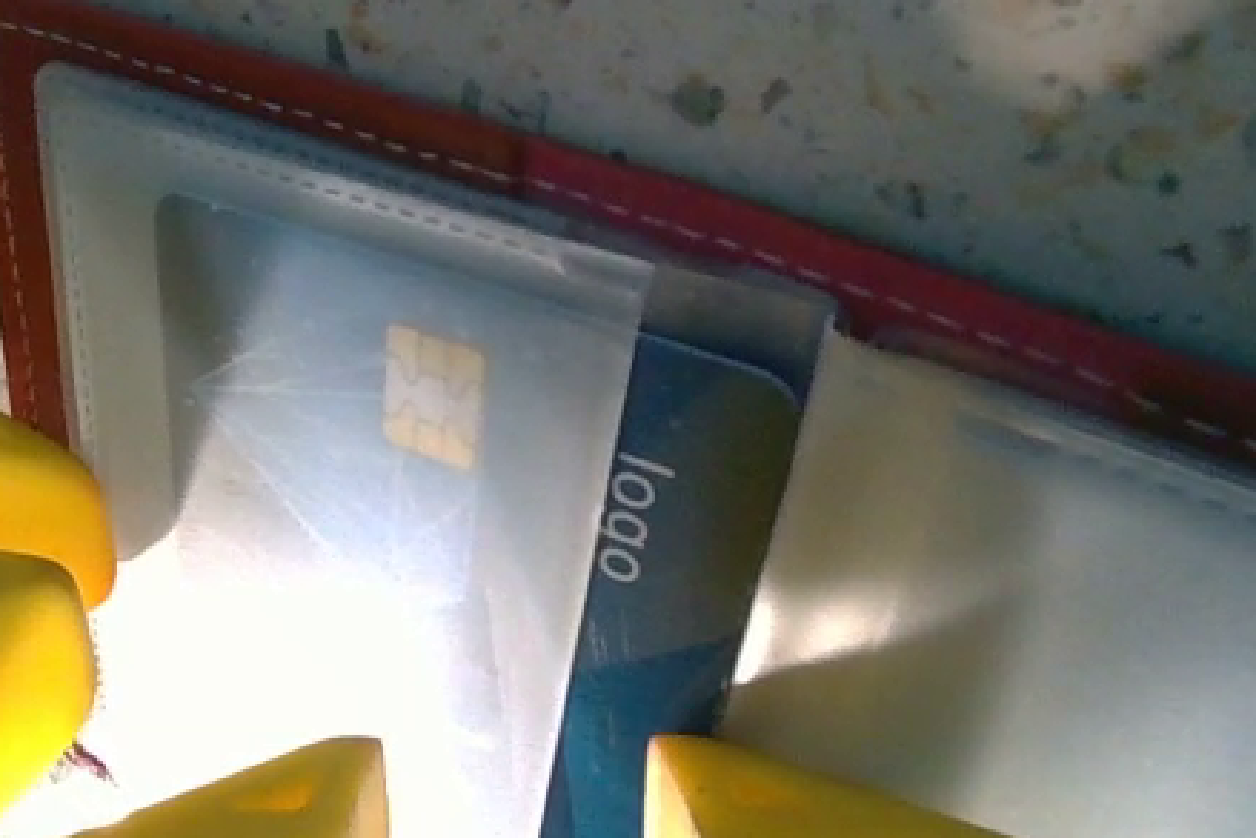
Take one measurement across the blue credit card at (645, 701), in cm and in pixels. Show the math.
Physical size ~ 1.2 cm
Edges: (570, 685), (715, 716)
Size in the image = sqrt((715 - 570)**2 + (716 - 685)**2) = 148 px
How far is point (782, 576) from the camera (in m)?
0.079
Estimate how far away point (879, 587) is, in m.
0.075
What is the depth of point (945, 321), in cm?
6.9
